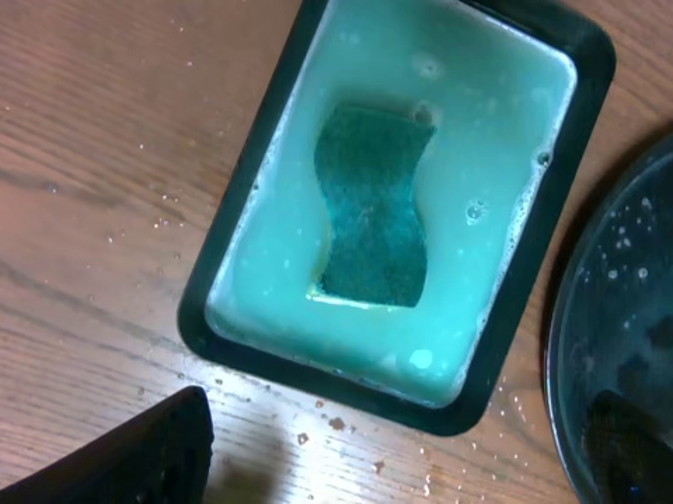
Q: What's the lateral misalignment of the black tray near (574, 34) relative to the jaws?
1. left 11 centimetres 2. right 11 centimetres
A: 2
Q: How far ahead of your fingertips is the green sponge near (372, 142), counting only the way the gripper faces?
1. 45 centimetres 2. 11 centimetres 3. 22 centimetres 4. 5 centimetres
A: 3
Q: Side of the green sponge near (372, 142) with respect to the end effector: left or right?
1. left 2. right
A: 1
Q: How far ahead of your fingertips is the black tray near (574, 34), counting only the way the gripper faces?
1. 15 centimetres 2. 26 centimetres 3. 43 centimetres
A: 2
Q: For the tool to point directly at the black tray near (574, 34), does it move up or down in the camera picture?
1. up 2. down
A: 1
